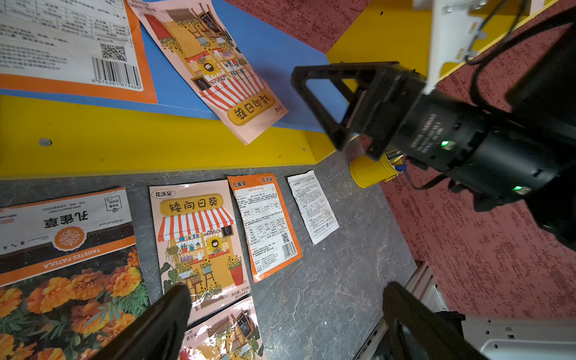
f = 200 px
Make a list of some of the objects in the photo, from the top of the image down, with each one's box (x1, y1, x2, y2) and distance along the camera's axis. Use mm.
blue and yellow shelf: [0, 0, 431, 179]; 309 mm
orange flower seed packet: [0, 0, 157, 104]; 165 mm
orange flower seed packet: [228, 173, 302, 283]; 363 mm

